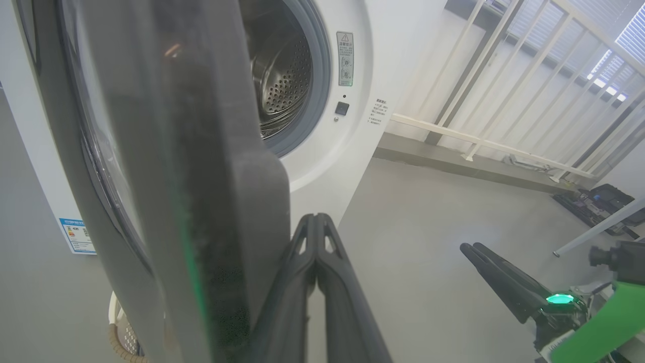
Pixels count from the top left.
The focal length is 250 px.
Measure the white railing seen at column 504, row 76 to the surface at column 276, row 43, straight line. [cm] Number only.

144.0

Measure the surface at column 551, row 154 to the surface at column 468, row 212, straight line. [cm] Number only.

116.8

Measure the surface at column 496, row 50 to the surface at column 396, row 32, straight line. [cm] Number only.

127.1

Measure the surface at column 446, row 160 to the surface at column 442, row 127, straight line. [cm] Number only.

22.5

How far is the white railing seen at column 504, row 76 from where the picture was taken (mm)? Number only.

1304

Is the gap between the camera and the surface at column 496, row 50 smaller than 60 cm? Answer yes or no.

No

